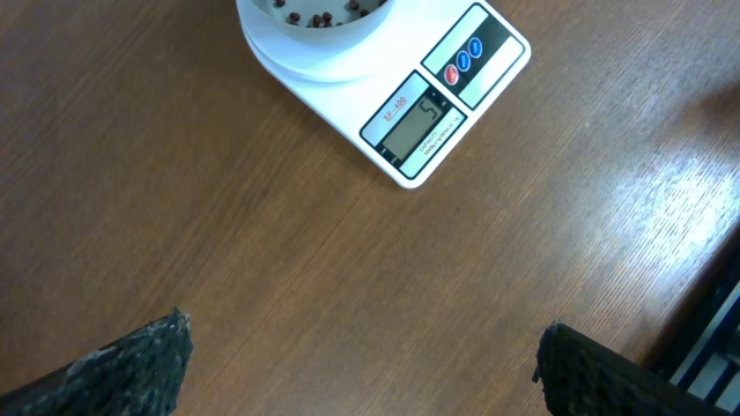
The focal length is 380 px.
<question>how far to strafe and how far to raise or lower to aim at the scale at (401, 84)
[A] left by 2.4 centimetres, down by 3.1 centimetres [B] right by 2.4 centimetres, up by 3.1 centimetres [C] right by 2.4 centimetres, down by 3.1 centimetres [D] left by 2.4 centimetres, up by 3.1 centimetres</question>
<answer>B</answer>
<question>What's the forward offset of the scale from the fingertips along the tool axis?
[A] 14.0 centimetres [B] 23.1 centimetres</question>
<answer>B</answer>
